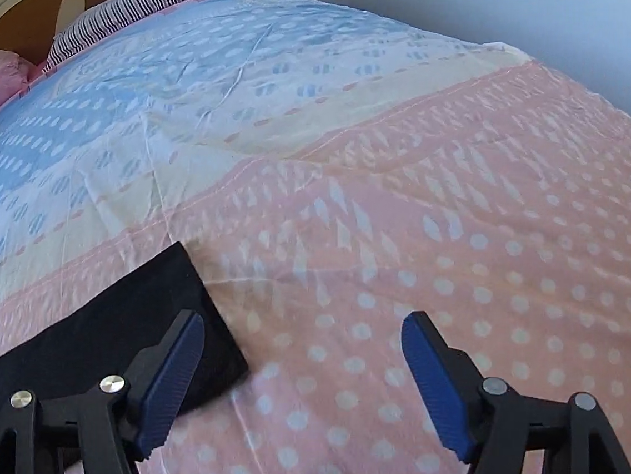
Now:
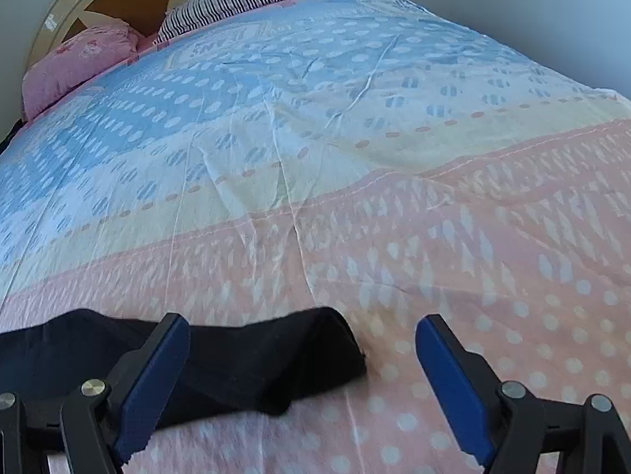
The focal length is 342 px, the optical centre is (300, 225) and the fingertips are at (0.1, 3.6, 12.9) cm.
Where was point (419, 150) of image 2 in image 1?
[288, 133]
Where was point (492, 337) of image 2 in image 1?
[378, 314]
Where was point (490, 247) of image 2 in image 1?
[367, 218]
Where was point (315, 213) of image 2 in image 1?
[187, 216]
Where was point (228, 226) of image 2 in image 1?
[109, 245]
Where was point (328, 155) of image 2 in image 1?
[197, 155]
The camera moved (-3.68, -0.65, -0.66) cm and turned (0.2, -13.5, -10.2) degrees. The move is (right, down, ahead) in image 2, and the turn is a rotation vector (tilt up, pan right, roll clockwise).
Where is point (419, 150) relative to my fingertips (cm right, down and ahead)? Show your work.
Match in image 1: (288, 133)
Lens distortion: too large to triangulate
Depth by eye ≈ 29.6 cm
Right of the camera ≈ 10.9 cm
Down from the camera ≈ -6.9 cm
From the fingertips = (right, down, depth) - fingertips = (10.9, -6.9, 29.6) - (0.1, 3.6, 12.9) = (10.8, -10.5, 16.7) cm
Between the fingers? no
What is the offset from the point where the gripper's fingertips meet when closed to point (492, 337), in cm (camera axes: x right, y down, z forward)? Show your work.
Match in image 1: (378, 314)
Lens distortion: too large to triangulate
Depth by eye ≈ 15.8 cm
Right of the camera ≈ 10.5 cm
Down from the camera ≈ 6.1 cm
From the fingertips = (right, down, depth) - fingertips = (10.5, 6.1, 15.8) - (0.1, 3.6, 12.9) = (10.4, 2.5, 2.9) cm
Between the fingers? no
